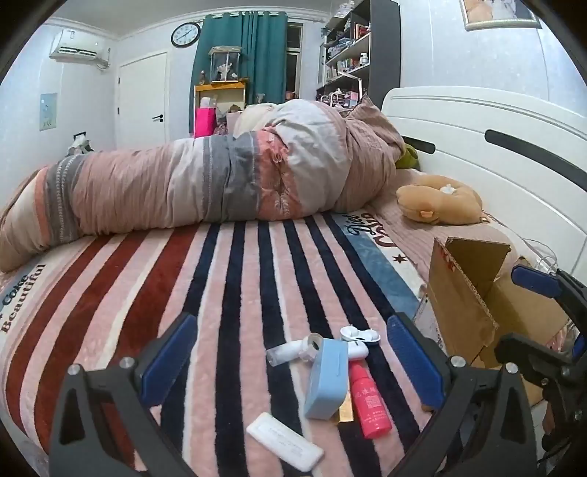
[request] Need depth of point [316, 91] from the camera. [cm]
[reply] 242.7 cm
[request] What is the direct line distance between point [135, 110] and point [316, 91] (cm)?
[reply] 251.4 cm
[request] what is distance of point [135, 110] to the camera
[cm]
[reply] 208.7 cm
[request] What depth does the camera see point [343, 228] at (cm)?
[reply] 64.4 cm
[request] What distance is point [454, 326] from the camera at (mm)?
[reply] 186 mm
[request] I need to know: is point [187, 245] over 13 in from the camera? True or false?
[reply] true
